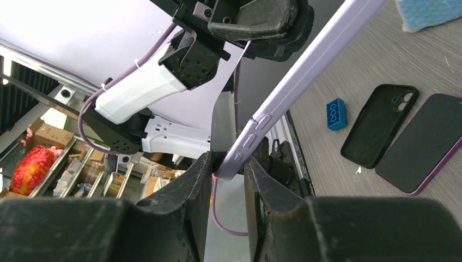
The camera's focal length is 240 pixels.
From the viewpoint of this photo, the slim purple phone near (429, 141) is 12.8 inches away.
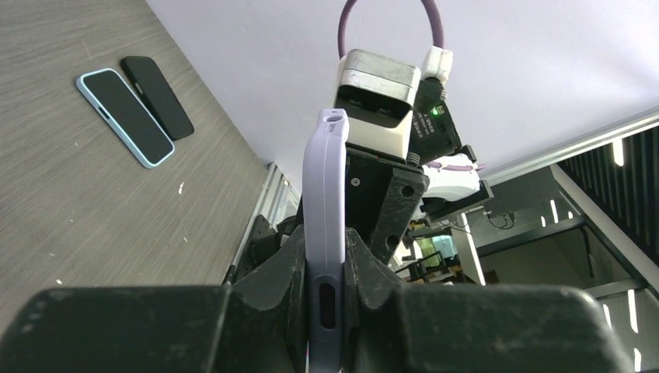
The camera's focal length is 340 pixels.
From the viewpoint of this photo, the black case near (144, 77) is 22.0 inches away.
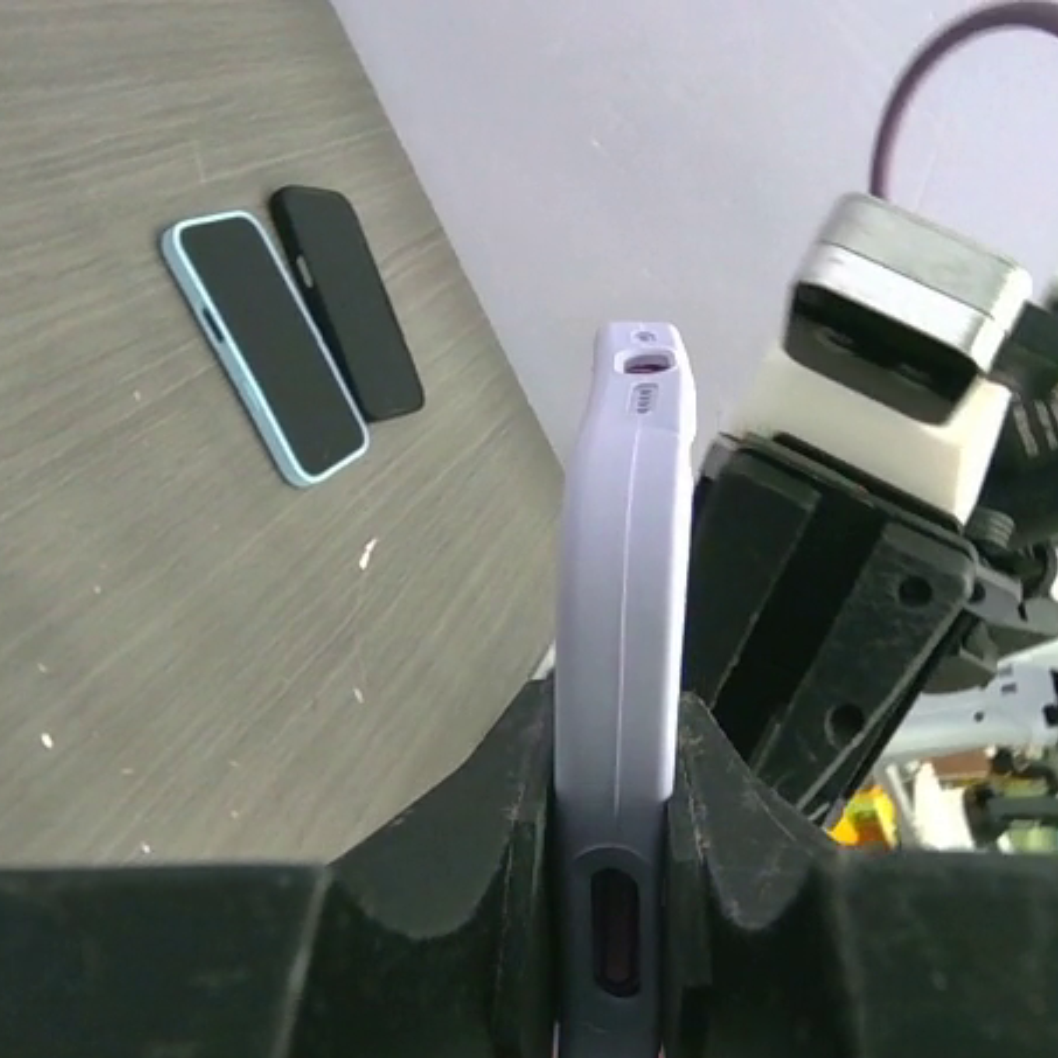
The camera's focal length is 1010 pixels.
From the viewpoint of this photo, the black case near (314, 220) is 24.6 inches away.
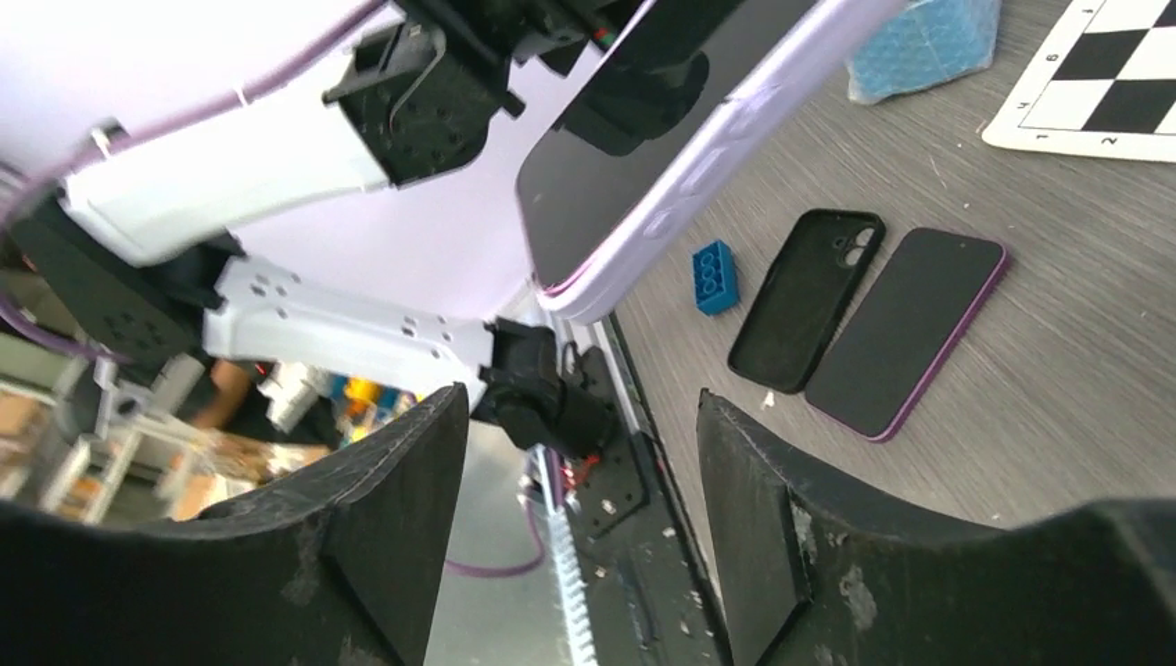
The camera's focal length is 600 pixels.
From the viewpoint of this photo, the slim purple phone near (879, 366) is 15.4 inches away.
